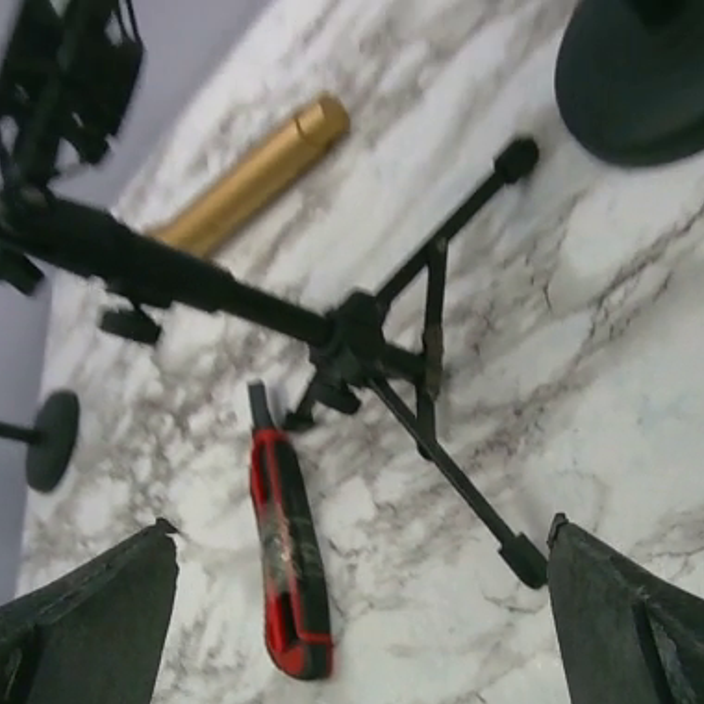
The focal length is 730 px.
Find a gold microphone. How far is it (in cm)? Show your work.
Position in the image: (297, 147)
Edge pixels: (239, 161), (270, 200)
Apparent size = √((270 - 239)² + (200 - 161)²) = 50 px
Physical size ≈ 3.2 cm
Depth = focal length · physical size / apparent size = 730 · 3.2 / 50 = 46.7 cm
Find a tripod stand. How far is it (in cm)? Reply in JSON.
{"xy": [75, 106], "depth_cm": 23.8}
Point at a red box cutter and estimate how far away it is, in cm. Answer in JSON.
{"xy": [293, 564], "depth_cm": 37.6}
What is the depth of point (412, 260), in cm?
31.2
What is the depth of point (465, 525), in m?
0.318
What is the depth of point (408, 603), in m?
0.333
